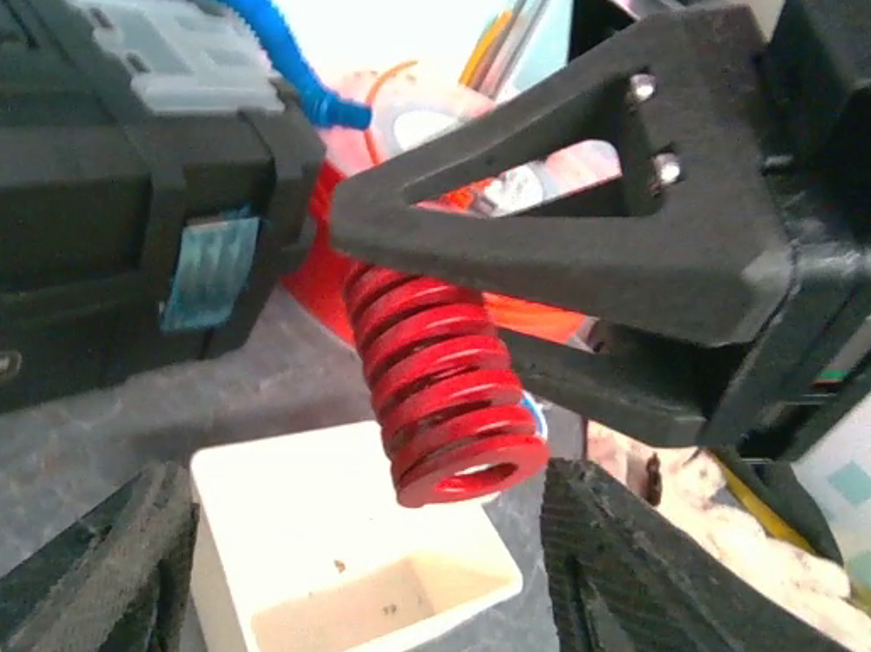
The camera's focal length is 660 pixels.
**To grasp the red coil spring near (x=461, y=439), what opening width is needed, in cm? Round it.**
3 cm

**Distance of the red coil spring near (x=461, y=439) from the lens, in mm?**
118 mm

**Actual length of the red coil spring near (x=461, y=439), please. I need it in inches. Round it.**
2 in

